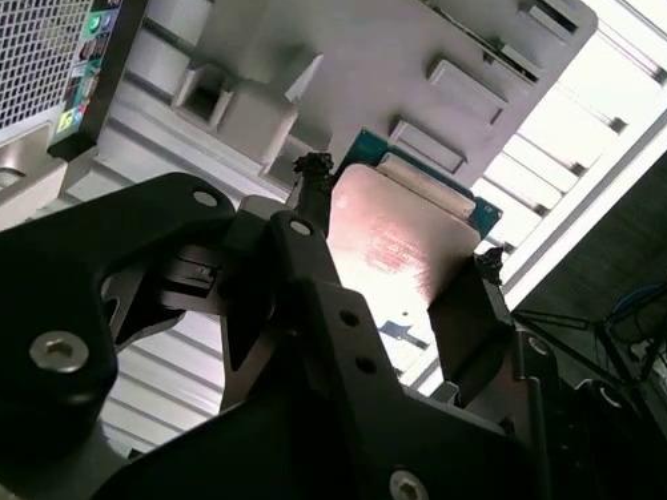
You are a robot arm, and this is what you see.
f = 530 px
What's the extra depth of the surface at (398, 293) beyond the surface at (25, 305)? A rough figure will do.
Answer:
9 cm.
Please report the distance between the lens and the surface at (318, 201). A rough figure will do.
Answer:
13 cm.
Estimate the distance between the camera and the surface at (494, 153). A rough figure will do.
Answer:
38 cm.
